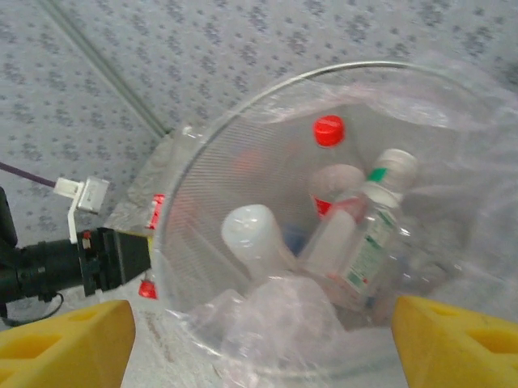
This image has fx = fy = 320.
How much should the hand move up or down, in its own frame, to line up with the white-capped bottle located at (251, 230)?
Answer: Go 9.0cm down.
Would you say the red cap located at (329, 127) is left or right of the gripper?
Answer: The answer is right.
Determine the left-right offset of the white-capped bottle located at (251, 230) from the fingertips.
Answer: 0.9cm left, roughly.
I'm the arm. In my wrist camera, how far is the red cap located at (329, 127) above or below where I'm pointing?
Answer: Go 0.2cm up.
